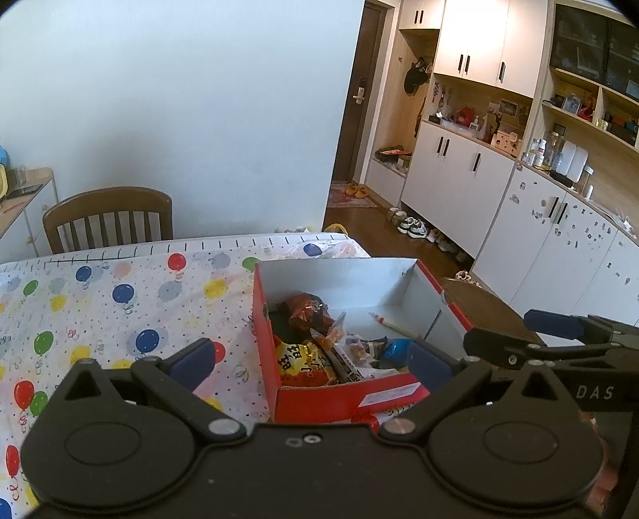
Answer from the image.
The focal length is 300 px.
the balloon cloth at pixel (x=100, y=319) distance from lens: 15.5 inches
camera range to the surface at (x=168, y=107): 35.4 inches
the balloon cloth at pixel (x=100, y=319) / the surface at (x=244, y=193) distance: 38.0 inches
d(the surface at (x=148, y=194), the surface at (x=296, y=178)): 28.6 inches
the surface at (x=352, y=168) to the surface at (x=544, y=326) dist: 124.2 inches
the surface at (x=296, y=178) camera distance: 51.8 inches
